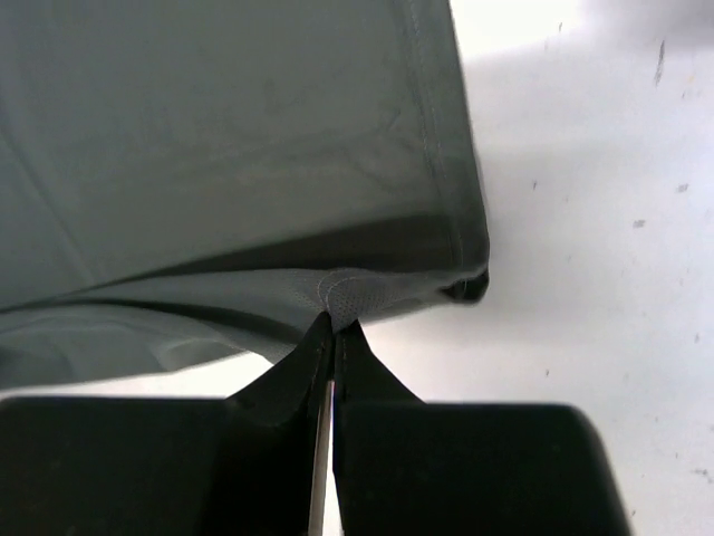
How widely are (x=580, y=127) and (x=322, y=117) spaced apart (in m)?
0.116

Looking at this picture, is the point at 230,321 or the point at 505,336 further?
the point at 230,321

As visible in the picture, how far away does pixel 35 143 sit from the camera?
0.835ft

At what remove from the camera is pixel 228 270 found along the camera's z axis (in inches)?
10.56

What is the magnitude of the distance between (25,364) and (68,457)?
424mm

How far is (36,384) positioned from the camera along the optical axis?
1.228ft

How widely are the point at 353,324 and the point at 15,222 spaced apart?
28.1 centimetres

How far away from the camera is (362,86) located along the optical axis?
19.9 cm

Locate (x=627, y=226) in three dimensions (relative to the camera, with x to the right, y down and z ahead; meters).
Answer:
(0.127, -0.023, 0.203)

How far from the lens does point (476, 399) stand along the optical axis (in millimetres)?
276

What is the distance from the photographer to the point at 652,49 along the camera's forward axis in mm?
168

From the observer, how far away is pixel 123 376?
34.5cm

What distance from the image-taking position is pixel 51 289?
0.313m

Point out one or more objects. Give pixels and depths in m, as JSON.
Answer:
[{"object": "dark charcoal t-shirt", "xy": [223, 134], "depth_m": 0.226}]

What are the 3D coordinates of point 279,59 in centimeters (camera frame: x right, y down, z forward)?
(-3.6, -10.0, 20.1)

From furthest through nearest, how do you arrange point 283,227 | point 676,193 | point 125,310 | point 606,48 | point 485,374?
point 125,310
point 485,374
point 283,227
point 676,193
point 606,48

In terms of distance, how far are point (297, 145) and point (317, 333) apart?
5.13 inches
